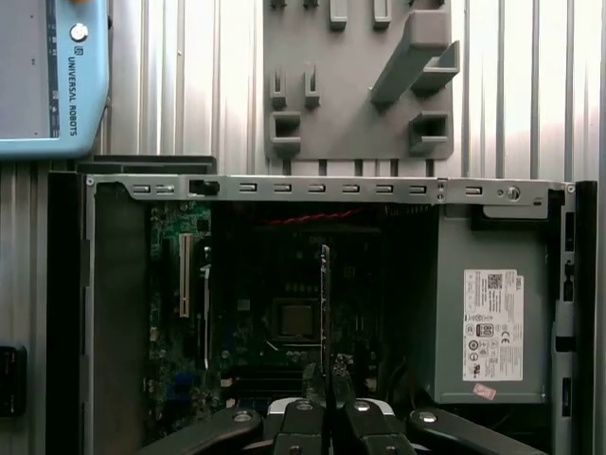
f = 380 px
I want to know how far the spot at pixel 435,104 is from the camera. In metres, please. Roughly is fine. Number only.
0.41
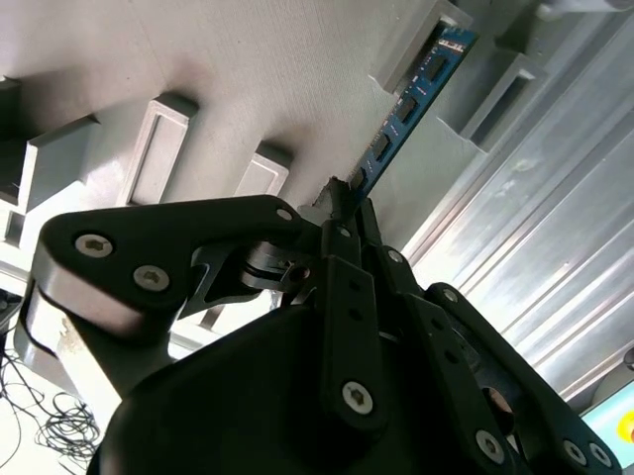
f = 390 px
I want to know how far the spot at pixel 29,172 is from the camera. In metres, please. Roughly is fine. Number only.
0.15
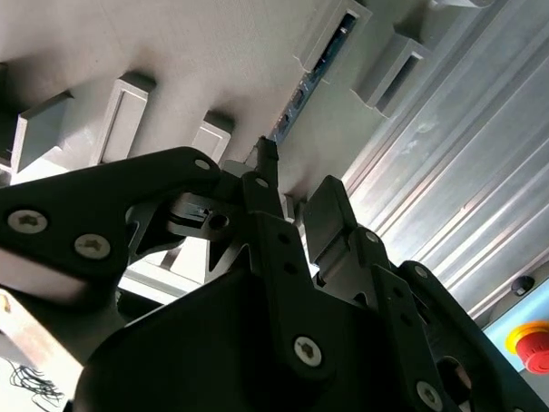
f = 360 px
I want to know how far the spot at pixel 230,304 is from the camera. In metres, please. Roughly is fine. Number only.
0.08
